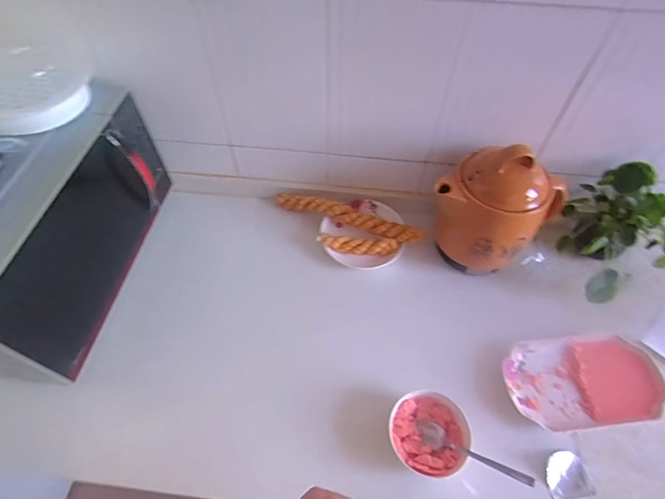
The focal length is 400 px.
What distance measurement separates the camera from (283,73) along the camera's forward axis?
67.7cm

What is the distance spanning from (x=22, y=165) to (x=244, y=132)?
1.192 ft

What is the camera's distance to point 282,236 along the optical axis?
83.8 cm

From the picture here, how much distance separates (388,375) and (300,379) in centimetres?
17.1

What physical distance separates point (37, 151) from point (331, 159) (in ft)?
1.66

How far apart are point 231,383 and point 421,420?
0.36 meters

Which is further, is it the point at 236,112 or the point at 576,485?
the point at 236,112

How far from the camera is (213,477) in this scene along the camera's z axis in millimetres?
690

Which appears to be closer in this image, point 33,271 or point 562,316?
point 33,271

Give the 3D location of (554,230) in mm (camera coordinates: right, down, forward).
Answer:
(440, -37, 786)

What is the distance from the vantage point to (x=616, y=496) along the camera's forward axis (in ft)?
1.93

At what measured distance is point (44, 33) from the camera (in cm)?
63.1

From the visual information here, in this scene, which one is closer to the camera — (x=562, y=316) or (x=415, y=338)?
(x=415, y=338)

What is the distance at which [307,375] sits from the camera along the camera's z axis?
781mm

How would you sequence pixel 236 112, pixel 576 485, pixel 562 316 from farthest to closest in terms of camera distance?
pixel 562 316 > pixel 236 112 > pixel 576 485

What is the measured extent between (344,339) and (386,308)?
105 millimetres

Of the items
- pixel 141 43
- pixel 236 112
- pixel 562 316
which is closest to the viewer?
pixel 141 43

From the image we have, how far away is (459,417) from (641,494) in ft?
0.95

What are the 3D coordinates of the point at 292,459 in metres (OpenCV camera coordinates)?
(-0.073, 0.384, 0.727)

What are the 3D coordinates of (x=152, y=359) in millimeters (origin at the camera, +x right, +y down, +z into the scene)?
(-327, 199, 721)

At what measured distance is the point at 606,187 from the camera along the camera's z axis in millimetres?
789

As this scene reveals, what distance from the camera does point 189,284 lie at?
780mm

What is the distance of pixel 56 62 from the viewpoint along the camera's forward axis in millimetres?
635
